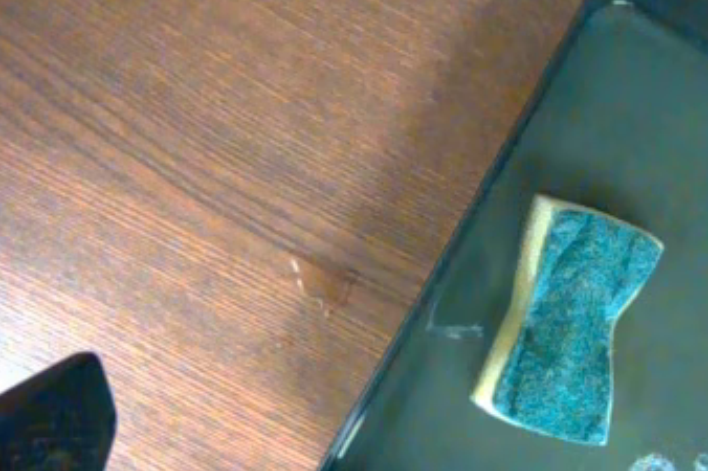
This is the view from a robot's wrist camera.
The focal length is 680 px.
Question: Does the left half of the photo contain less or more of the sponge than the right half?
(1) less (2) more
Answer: (1)

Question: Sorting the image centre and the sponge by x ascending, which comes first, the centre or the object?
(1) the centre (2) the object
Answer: (1)

